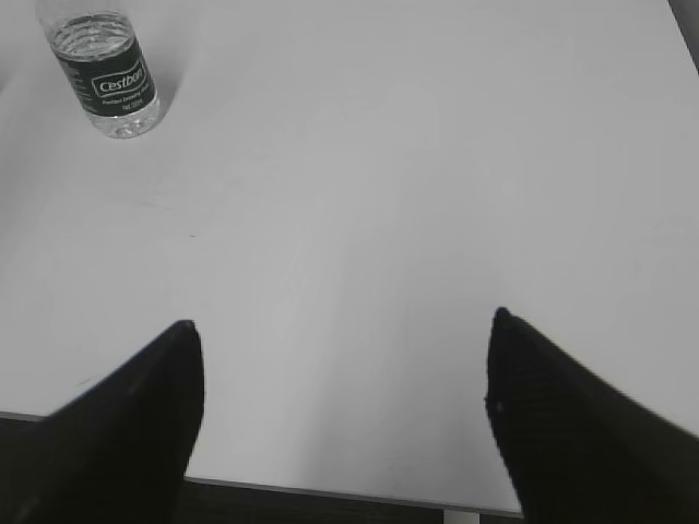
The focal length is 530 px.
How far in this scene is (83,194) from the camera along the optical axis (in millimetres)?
429

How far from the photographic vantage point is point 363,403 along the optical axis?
33.2 cm

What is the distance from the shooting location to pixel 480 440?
12.60 inches

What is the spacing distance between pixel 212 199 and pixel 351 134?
13.2cm

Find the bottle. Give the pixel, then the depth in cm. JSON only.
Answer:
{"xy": [104, 66], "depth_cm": 39.6}

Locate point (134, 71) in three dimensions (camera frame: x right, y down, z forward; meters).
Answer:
(-0.165, -0.130, 0.410)

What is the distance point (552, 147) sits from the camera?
456 millimetres

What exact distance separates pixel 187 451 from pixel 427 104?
16.82 inches

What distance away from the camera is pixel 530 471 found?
0.327 ft

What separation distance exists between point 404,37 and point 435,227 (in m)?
0.24

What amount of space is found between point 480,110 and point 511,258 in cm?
15.9

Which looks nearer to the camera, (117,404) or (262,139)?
(117,404)

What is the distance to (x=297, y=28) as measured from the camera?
21.88 inches

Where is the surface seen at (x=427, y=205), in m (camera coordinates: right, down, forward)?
(0.059, -0.029, 0.422)

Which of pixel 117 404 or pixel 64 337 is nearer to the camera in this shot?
pixel 117 404

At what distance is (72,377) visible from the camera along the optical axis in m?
0.34

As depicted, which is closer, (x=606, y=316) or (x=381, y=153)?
(x=606, y=316)

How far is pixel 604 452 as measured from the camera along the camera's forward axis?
0.239ft
